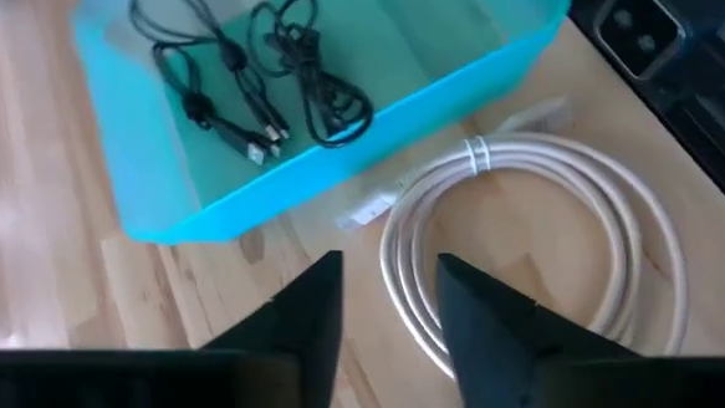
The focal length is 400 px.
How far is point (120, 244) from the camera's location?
299 mm

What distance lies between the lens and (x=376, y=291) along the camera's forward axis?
25.0cm

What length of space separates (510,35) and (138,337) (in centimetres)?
33.0

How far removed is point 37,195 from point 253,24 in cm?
22.9

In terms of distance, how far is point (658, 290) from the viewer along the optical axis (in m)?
0.219

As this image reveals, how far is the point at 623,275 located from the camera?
0.706 ft

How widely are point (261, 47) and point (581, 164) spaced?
0.243 m

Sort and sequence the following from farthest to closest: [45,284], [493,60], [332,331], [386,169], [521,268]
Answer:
[45,284]
[386,169]
[521,268]
[493,60]
[332,331]

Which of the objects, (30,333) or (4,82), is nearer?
(30,333)

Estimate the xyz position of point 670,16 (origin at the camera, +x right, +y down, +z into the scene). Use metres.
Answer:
(0.153, -0.093, 0.201)

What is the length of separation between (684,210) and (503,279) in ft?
0.350

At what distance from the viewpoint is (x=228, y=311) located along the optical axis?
0.874 ft

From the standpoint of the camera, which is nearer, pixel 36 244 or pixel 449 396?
pixel 449 396

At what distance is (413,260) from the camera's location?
24.5cm

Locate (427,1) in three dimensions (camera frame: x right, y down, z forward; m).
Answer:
(0.048, -0.150, 0.298)

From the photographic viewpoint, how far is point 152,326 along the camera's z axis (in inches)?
10.83

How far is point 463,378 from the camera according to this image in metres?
0.088

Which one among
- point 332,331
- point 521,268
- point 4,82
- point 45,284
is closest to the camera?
point 332,331

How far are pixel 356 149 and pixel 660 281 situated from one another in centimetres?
18.3

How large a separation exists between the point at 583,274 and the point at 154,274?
0.922ft

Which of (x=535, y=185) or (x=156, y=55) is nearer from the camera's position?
(x=535, y=185)

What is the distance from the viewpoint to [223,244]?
280 millimetres

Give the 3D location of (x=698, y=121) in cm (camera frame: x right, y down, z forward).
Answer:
(17.7, -4.4, 21.2)
